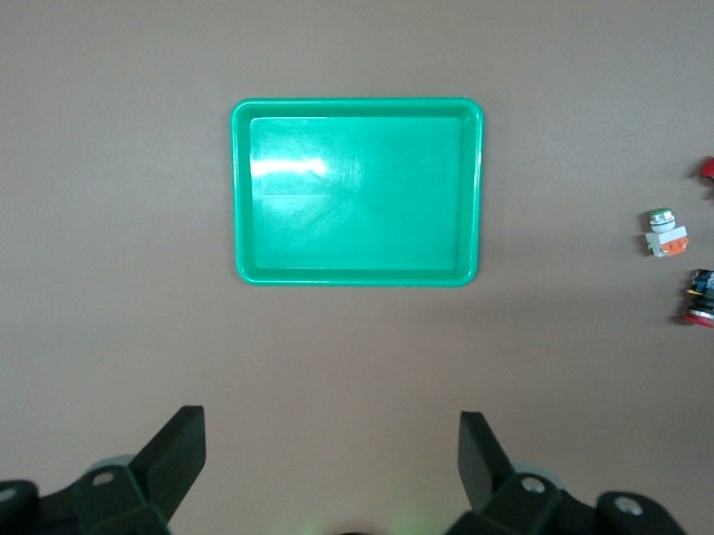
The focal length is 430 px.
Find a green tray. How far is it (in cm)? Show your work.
Location: (357, 190)
Opposite edges: (233, 192), (481, 192)
Span in the image = 481 − 233 = 248 px
True span ≈ 33.8 cm
Depth = focal length × true span ÷ span in the image = 430 × 33.8 ÷ 248 = 58.6 cm
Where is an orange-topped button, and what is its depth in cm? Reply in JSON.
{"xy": [667, 235], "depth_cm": 58.5}
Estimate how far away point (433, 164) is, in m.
0.600
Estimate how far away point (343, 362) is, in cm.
65.3
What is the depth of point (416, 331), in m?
0.643
